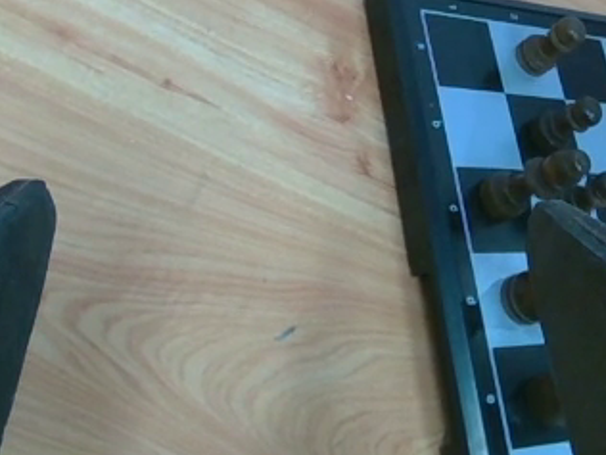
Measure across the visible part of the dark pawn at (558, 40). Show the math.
Real span ≈ 2.8 cm
Edge pixels: (522, 64), (581, 25)
Span in pixels = √((581 − 522)² + (64 − 25)²) = 71 px
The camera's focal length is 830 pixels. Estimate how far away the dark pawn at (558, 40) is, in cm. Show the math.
Depth = focal length × real span / span in pixels = 830 × 2.8 / 71 = 32.7 cm
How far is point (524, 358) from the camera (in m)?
0.274
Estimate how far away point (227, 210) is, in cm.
26.7
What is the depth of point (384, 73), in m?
0.312
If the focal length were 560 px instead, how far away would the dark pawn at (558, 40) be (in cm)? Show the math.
Depth = focal length × real span / span in pixels = 560 × 2.8 / 71 = 22.1 cm
